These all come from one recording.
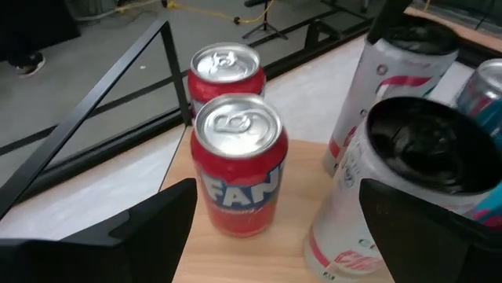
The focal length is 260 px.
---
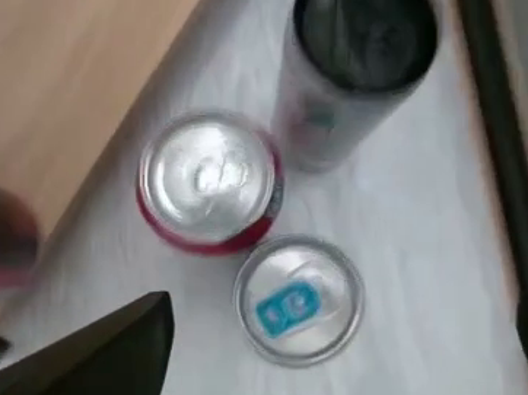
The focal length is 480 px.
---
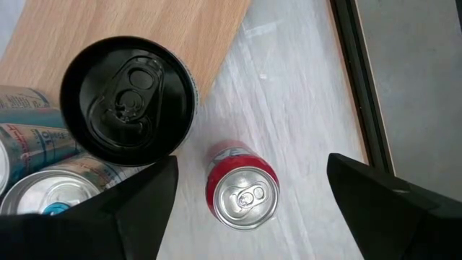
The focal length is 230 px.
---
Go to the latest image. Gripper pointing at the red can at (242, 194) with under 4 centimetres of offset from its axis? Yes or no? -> no
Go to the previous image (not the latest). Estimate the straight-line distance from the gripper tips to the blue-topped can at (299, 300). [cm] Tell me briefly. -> About 7.8 centimetres straight-line.
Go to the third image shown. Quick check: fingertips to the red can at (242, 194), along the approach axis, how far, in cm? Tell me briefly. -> Roughly 6.4 centimetres ahead of the tips.
